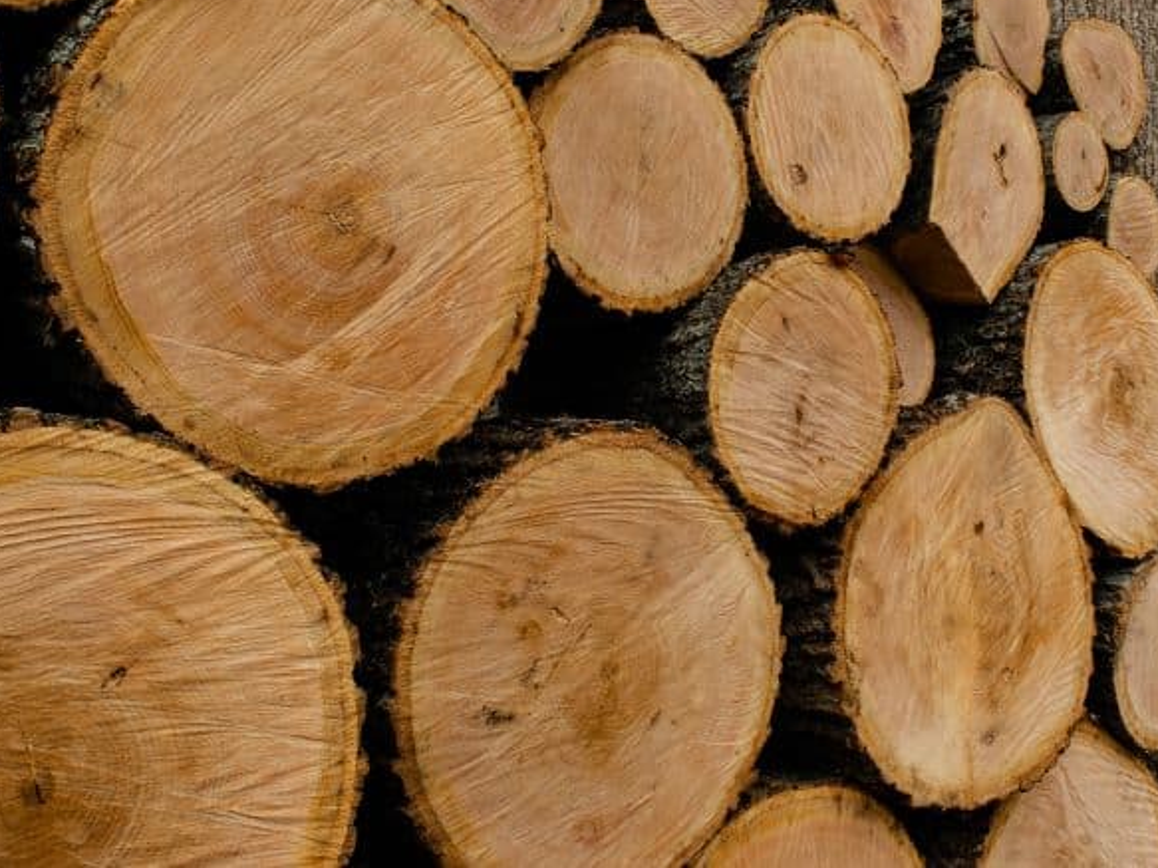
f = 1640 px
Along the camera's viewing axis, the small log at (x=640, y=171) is 171.2 centimeters out.
